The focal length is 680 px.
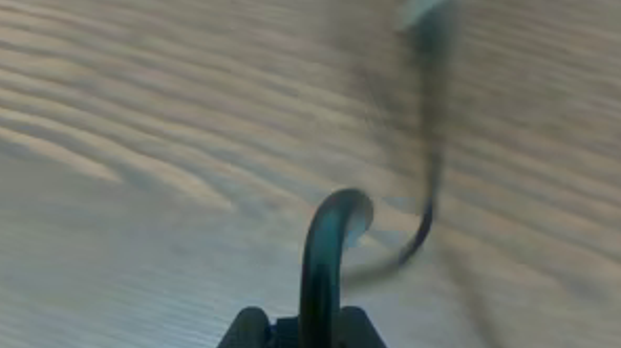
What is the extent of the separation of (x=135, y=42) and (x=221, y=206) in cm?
9.9

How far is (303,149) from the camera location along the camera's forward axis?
34.4cm

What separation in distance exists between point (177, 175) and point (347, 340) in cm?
27.0

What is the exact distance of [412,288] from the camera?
0.333 metres

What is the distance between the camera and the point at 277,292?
33.5cm

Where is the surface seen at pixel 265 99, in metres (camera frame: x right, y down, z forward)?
(-0.023, -0.039, 0.348)

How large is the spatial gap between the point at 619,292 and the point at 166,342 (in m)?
0.216

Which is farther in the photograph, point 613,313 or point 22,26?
point 22,26

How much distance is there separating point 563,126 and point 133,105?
0.717 ft

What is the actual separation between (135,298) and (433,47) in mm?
195

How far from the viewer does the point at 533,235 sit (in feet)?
1.098

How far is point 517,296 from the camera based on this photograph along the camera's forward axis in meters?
0.331

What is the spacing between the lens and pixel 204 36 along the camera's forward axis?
35.4 cm

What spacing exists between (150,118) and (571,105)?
8.43 inches

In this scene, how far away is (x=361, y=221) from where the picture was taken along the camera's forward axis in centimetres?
31.9

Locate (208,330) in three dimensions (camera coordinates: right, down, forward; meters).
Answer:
(-0.049, 0.074, 0.333)

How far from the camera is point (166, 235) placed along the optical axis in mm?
340

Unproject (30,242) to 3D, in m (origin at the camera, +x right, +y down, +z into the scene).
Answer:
(-0.139, 0.033, 0.342)

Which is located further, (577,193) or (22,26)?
(22,26)

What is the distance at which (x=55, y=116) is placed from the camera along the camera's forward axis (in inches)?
13.81
